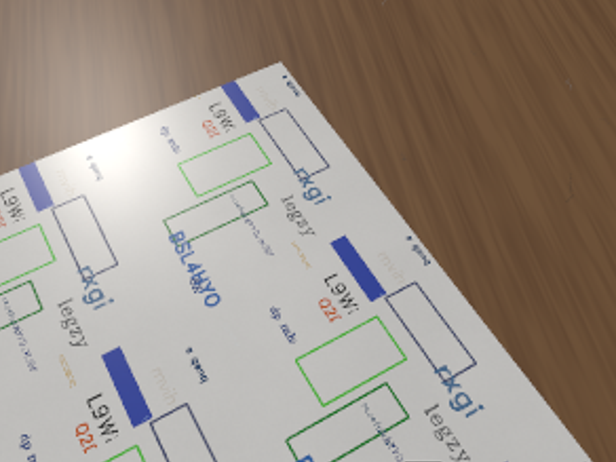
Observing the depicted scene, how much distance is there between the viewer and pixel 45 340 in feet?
0.439

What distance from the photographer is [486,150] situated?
180 millimetres

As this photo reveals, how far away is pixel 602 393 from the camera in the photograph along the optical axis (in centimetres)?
14.6

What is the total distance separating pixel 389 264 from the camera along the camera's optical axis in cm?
15.6

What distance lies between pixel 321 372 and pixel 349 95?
9.2 centimetres

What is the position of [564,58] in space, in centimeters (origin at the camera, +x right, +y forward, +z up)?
(8.4, 20.3, 5.7)

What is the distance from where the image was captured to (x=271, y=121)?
0.580 ft

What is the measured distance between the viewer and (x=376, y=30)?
0.661 feet

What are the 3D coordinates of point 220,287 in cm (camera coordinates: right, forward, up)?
(-2.4, 14.7, -1.5)

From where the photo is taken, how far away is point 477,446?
13.5 cm

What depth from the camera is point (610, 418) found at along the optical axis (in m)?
0.143

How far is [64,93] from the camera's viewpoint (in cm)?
17.4

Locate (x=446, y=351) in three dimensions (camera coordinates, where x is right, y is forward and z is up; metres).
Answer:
(0.034, 0.146, -0.031)
